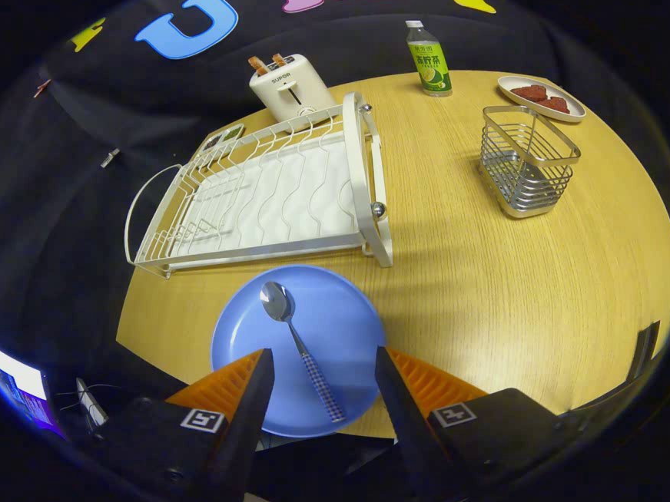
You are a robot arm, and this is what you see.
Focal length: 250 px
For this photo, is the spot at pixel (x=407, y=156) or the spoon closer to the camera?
The spoon.
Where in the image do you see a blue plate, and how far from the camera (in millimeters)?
(x=333, y=314), 229 mm
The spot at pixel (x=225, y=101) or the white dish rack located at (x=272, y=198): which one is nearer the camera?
The white dish rack located at (x=272, y=198).
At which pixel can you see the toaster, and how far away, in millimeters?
(x=290, y=85), 343 mm
